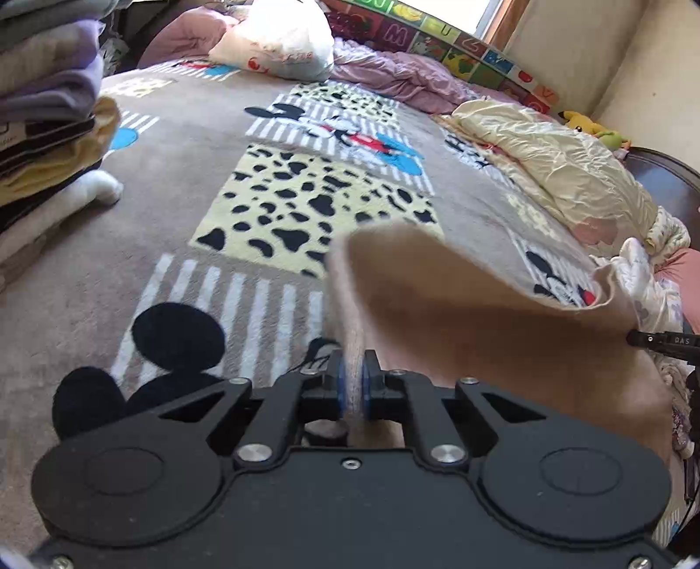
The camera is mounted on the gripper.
Input: distance camera the point at (253, 361)
(in m) No need to be exact. Leave out the unit.
Output: 0.23
Input: Guess how far the point at (536, 76) is from the lens. (in m) No need to be exact. Leave out the unit.
Output: 1.27
Input: depth from camera for the point at (310, 377)
(in m) No need to be exact. Leave out the unit.
Output: 0.10
